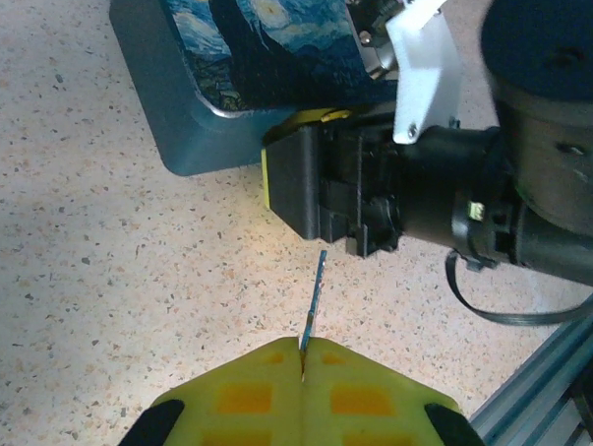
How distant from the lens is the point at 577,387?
37.1 centimetres

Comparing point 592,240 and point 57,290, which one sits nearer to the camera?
point 592,240

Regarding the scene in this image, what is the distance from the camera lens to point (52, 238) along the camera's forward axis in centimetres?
18.6

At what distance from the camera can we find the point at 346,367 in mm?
76

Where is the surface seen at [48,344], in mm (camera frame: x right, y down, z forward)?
(-112, 55, 172)

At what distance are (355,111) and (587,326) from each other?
16.20 inches

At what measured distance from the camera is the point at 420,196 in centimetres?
16.4

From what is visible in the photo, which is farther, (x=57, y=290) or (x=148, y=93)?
(x=148, y=93)

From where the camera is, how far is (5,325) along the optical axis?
0.167m

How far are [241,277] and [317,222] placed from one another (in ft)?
0.208

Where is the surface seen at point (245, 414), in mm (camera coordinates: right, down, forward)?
(-8, 31, 62)

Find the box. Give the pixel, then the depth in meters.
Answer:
(230, 52), 0.183 meters

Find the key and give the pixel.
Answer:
[315, 296]

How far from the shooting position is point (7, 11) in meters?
0.209

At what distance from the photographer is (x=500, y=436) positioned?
302 millimetres

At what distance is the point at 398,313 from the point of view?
28.6cm

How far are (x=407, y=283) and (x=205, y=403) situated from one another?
259mm

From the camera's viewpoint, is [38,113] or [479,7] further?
[479,7]

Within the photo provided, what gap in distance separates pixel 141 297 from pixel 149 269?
0.016 metres
